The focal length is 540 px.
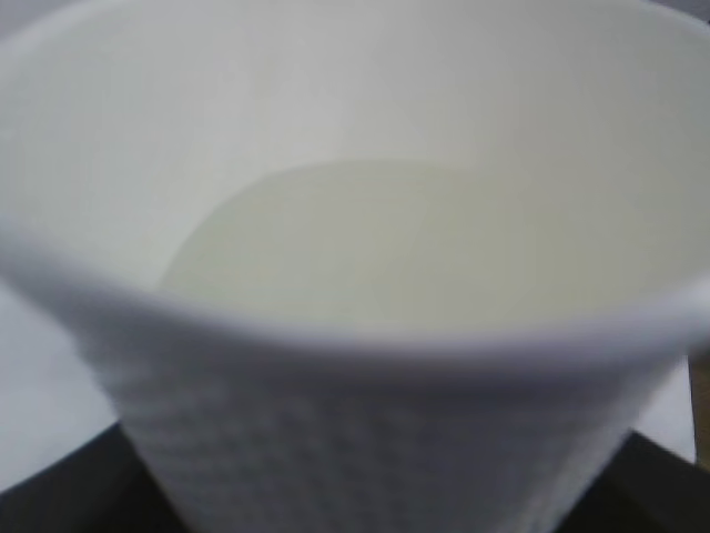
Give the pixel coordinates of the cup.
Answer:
[355,444]

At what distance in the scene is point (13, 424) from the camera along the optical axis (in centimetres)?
28.8

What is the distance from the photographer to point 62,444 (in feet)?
0.936

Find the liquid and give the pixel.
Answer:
(366, 244)

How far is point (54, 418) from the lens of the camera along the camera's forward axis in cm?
29.5

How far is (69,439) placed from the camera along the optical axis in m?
0.288

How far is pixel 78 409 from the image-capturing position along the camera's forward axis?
0.304m
